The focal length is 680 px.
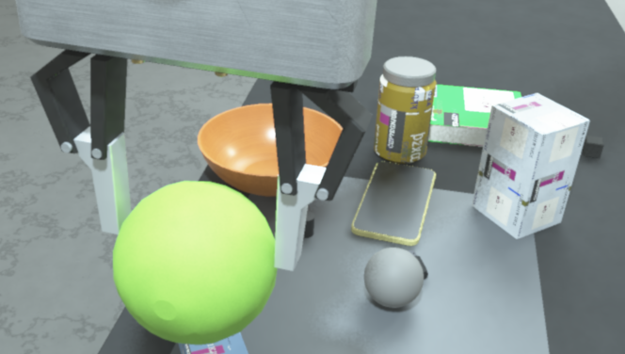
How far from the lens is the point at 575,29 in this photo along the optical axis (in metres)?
1.346

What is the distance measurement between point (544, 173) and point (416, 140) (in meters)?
0.188

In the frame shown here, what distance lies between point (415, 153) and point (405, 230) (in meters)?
0.157

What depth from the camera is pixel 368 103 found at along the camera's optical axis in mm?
1041

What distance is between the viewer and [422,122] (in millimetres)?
860

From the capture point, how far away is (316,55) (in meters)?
0.237

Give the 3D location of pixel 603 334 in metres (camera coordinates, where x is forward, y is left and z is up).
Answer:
(0.644, -0.271, -0.147)

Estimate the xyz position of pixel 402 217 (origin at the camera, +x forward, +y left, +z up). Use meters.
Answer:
(0.775, -0.101, -0.046)

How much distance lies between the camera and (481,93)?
40.10 inches

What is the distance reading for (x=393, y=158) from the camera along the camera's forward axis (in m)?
0.884

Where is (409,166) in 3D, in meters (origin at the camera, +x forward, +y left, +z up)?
(0.872, -0.124, 0.014)

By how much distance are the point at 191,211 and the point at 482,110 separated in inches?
29.47

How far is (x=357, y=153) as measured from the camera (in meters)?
0.910

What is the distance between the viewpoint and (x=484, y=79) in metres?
1.129

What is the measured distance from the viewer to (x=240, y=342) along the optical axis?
568 mm

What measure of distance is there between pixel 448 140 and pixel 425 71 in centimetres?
13.9

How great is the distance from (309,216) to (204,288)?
18.27 inches
